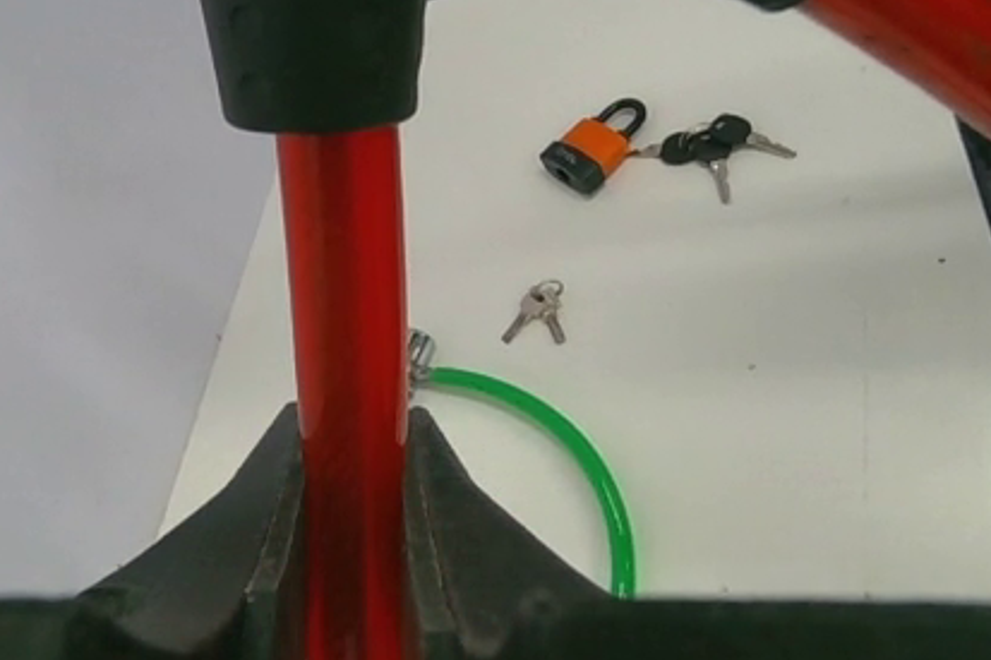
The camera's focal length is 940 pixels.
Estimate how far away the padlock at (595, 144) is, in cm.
64.9
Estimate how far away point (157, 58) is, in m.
0.703
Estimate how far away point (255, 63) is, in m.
0.085
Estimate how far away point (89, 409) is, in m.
0.631
